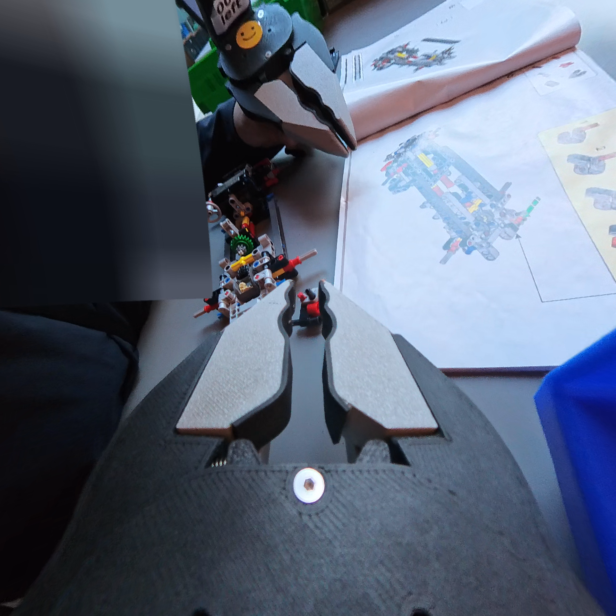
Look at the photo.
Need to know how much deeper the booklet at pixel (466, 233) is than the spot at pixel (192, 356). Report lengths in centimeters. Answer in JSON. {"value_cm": 8.7}
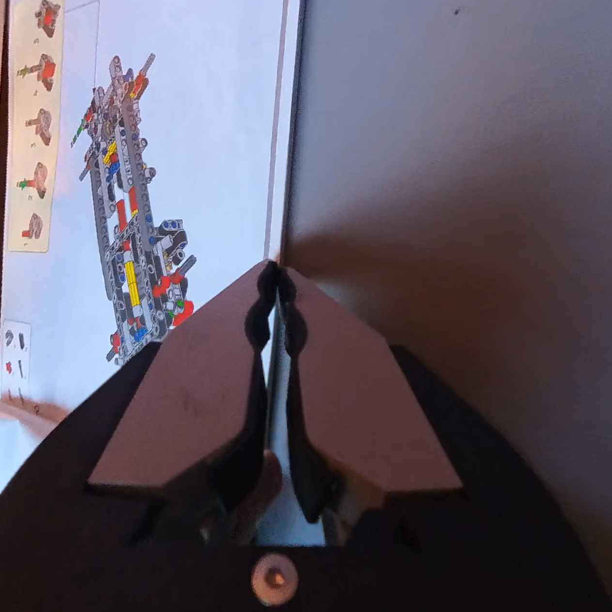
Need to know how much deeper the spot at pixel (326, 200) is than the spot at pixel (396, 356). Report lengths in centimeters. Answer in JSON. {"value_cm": 5.3}
